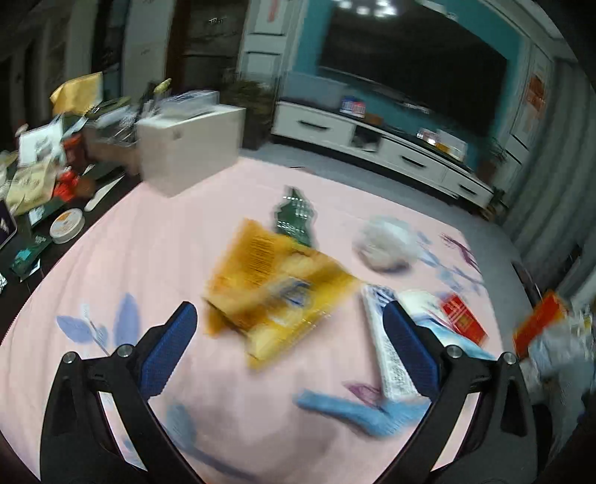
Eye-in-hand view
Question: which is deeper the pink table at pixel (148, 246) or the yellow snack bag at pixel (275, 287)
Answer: pink table

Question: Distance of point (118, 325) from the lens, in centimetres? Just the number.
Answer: 16.6

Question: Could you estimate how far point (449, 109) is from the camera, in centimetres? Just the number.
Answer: 135.3

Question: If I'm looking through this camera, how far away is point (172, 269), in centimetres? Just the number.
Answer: 23.3

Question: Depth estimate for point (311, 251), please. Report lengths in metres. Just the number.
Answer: 0.183

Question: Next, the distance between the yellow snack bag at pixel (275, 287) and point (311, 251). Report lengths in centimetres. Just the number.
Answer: 4.2

